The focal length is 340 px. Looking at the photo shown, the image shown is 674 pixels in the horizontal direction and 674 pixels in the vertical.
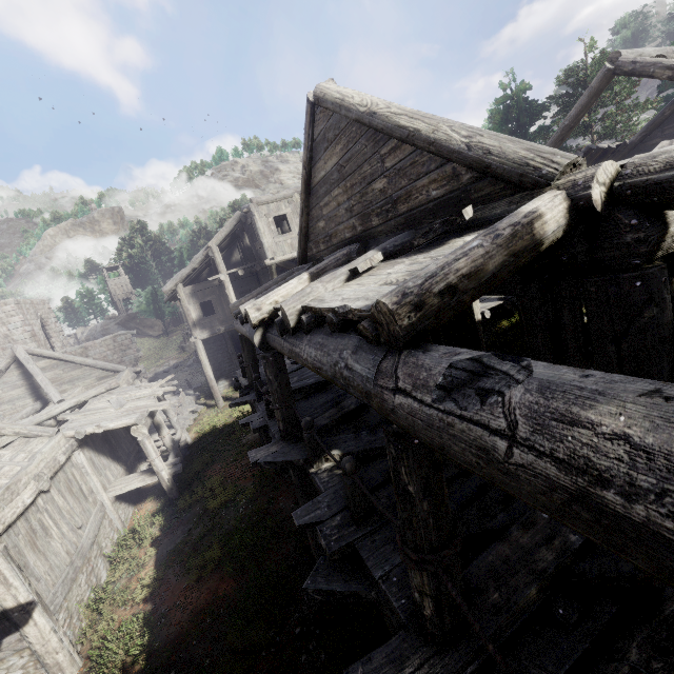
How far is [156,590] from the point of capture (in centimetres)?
923

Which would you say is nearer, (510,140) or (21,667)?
(510,140)

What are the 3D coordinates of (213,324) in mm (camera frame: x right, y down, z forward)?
(-7562, -740, 20594)

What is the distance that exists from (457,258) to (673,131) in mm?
16344

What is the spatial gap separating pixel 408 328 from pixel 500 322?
12676mm

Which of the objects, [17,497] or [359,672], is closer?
[359,672]

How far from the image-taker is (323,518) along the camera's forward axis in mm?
4316

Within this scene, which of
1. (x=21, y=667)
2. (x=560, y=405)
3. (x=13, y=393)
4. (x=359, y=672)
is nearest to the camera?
(x=560, y=405)

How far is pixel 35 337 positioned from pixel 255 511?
83.8 feet

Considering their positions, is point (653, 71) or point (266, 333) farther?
point (653, 71)

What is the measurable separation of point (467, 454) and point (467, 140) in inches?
143

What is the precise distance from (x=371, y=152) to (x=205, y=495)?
12307 millimetres

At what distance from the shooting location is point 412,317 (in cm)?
234

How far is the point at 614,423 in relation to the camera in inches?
42.1

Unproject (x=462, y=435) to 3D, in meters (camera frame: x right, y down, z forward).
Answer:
(0.60, 0.47, 1.60)

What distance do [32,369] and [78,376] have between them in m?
2.31

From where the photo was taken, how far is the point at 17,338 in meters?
24.2

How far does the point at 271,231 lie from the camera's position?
54.7 ft

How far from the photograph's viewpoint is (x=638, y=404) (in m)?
1.05

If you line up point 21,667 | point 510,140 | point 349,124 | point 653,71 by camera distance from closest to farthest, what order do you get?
point 510,140, point 349,124, point 21,667, point 653,71

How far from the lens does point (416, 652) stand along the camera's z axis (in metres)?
2.64

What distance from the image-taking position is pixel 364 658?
2713mm

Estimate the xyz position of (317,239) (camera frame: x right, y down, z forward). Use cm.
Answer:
(-52, -260, 899)
